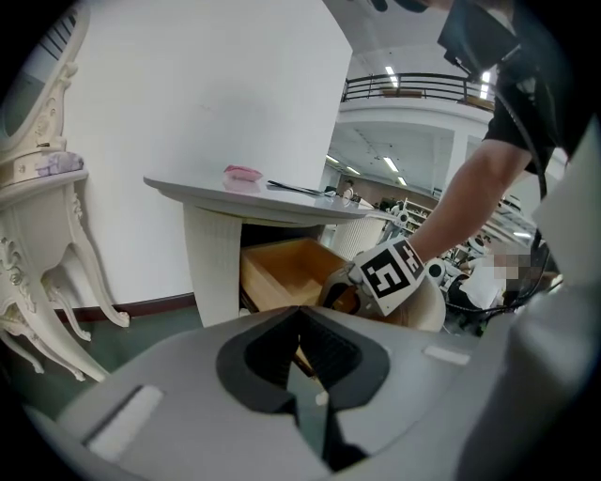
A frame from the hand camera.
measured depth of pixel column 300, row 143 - 73 centimetres.
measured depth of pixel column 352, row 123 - 233 centimetres.
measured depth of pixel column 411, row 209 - 519 centimetres.
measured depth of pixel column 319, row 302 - 28 centimetres.
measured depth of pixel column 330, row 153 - 467 centimetres.
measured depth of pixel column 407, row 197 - 513 centimetres.
